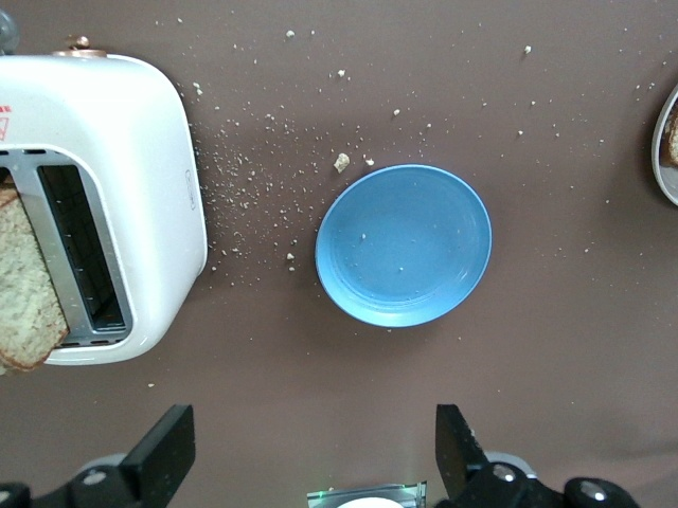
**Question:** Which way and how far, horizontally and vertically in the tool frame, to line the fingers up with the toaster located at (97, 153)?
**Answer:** left: 14.3 cm, then up: 11.9 cm

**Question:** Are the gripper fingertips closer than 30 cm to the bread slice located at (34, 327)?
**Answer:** yes

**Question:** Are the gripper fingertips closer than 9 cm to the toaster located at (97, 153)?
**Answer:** no

